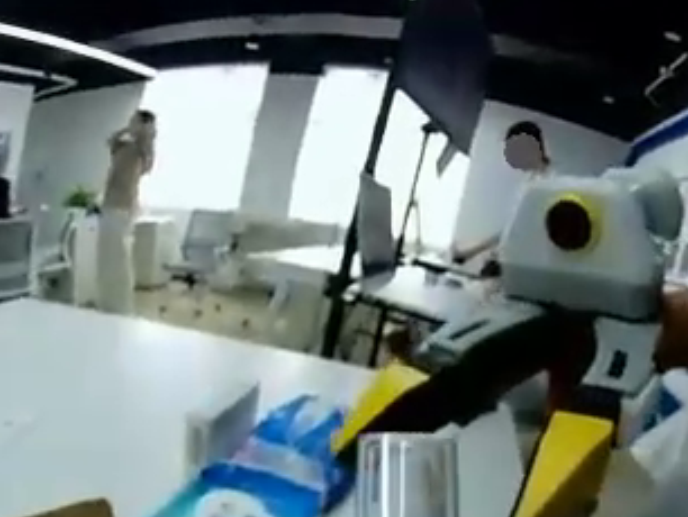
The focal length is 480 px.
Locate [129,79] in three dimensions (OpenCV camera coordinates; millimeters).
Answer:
(-2451, -2250, 4886)

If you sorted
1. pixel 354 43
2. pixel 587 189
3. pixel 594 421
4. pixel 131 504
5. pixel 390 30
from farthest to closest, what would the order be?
pixel 354 43 → pixel 390 30 → pixel 131 504 → pixel 587 189 → pixel 594 421

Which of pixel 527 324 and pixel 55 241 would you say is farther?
pixel 55 241

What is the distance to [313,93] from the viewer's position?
15.166 feet

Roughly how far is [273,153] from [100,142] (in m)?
2.121

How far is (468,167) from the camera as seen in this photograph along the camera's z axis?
4.181 meters

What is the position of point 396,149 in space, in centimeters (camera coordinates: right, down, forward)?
(45.0, -102.5, 431.8)

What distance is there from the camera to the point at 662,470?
0.868 m

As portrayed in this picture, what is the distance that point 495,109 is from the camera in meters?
4.099

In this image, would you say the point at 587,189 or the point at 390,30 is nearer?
the point at 587,189

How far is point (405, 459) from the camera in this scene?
0.360ft

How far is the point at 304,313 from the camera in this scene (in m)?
2.423

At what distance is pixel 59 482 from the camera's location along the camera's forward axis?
363 mm

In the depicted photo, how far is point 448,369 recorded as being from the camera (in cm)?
18.8

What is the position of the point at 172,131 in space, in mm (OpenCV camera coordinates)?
(-1842, -1486, 4850)

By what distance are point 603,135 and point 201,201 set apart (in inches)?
154.46

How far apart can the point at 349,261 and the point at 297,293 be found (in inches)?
54.59

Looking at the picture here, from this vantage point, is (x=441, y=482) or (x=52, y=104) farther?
(x=52, y=104)

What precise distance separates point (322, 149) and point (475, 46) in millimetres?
3563

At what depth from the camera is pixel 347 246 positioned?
108.4 centimetres

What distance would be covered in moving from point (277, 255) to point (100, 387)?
194.2cm

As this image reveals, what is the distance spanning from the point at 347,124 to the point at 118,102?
105.13 inches

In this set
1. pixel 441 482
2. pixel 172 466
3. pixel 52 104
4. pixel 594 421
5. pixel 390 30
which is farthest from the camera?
pixel 52 104
